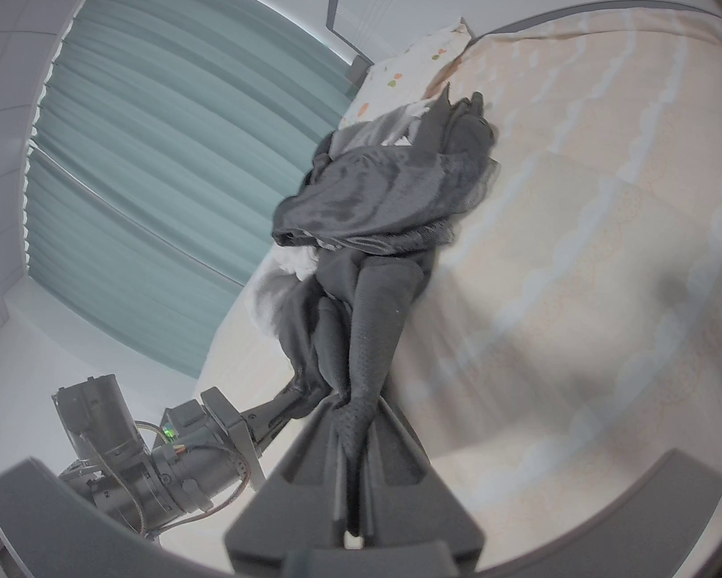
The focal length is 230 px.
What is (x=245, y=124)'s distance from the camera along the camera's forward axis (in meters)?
1.115

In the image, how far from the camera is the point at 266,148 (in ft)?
4.046

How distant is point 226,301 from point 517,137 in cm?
212.1

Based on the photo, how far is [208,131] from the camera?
42.16 inches

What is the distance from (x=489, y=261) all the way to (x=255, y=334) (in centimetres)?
60.4

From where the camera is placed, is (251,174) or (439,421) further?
(251,174)

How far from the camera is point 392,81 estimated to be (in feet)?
1.469

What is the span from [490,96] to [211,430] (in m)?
0.521

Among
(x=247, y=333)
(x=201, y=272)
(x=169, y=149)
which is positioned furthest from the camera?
(x=201, y=272)

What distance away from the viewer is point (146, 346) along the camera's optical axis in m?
1.915

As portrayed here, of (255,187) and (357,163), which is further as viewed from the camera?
(255,187)

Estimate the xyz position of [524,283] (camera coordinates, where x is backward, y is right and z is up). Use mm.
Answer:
(-135, 108, 3)

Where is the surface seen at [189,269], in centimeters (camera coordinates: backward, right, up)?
(-156.8, -137.2, 14.5)

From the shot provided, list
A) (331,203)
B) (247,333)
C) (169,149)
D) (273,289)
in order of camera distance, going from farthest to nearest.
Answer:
(169,149) → (247,333) → (273,289) → (331,203)

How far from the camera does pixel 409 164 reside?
0.222 m

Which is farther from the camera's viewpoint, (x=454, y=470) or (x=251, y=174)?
(x=251, y=174)

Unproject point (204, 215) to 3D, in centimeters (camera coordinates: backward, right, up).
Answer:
(-137.1, -110.0, 50.9)

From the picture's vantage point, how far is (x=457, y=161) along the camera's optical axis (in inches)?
8.10

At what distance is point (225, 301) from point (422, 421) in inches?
81.28

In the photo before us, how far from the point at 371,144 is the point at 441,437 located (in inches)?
12.10

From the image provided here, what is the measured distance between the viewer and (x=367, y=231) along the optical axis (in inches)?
8.43

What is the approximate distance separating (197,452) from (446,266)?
25.7 cm

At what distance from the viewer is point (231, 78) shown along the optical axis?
923mm
